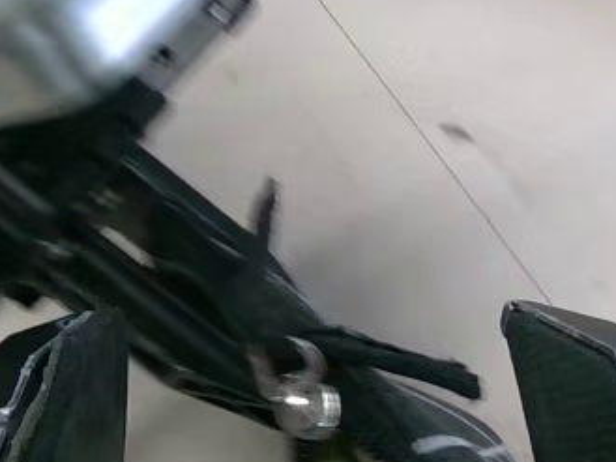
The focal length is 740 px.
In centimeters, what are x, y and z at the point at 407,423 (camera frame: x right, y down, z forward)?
(1.6, 3.2, 12.2)

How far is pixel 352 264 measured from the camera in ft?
0.85

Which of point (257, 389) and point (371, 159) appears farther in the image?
point (371, 159)

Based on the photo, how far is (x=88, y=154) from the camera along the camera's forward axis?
0.442ft

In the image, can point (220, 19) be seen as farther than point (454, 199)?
No

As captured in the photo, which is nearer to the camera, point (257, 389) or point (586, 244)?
point (257, 389)

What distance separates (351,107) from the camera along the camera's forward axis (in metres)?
0.30

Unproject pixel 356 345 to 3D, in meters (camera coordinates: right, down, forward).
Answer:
(0.008, 0.020, 0.132)

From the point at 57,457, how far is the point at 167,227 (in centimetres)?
7.9

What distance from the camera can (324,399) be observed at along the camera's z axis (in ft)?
0.40

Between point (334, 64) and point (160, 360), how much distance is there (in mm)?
195

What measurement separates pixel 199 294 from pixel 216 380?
17 millimetres

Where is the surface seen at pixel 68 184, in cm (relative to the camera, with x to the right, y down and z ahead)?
(-4.4, -0.9, 13.3)

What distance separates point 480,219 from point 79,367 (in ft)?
0.74

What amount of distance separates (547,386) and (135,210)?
0.08 m

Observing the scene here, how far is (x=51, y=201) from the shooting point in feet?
0.43

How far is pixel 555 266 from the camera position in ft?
0.92

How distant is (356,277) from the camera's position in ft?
0.84

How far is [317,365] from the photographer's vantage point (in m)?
0.13

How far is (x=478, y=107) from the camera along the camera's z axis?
0.31 metres
